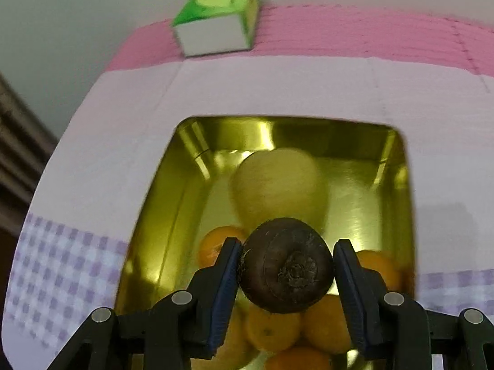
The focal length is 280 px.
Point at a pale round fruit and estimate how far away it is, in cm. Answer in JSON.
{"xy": [281, 182], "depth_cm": 15.1}
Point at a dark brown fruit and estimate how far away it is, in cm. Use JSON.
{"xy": [286, 261], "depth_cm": 10.6}
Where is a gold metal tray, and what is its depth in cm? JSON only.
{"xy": [361, 158], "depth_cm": 22.4}
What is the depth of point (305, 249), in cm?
10.9
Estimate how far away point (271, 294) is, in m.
0.101
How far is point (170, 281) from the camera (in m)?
0.178
